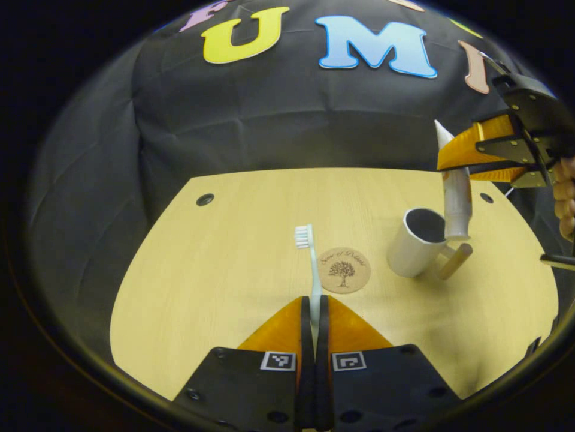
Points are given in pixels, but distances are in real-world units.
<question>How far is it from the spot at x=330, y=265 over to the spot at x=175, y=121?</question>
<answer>Around 0.816 m, point to point.</answer>
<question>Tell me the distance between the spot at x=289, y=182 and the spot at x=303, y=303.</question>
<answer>Around 0.443 m.</answer>
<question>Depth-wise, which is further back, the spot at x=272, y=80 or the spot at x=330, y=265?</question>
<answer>I think the spot at x=272, y=80.</answer>
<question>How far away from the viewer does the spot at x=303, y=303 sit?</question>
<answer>Roughly 0.122 m from the viewpoint.</answer>
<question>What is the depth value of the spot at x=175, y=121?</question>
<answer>The camera is 0.590 m from the spot at x=175, y=121.</answer>
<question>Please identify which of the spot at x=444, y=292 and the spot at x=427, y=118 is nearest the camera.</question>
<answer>Pretty sure it's the spot at x=444, y=292.</answer>
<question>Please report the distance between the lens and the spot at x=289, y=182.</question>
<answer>0.528 m or so.</answer>
